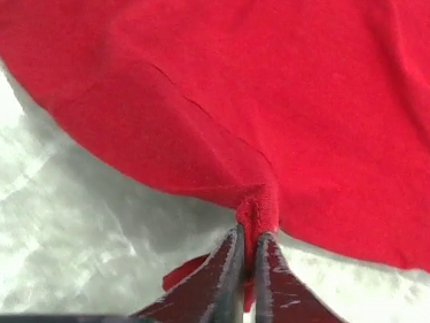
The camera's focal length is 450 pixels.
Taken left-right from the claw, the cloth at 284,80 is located 1.5cm to the right.
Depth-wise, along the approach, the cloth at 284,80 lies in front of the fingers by 24.4cm.
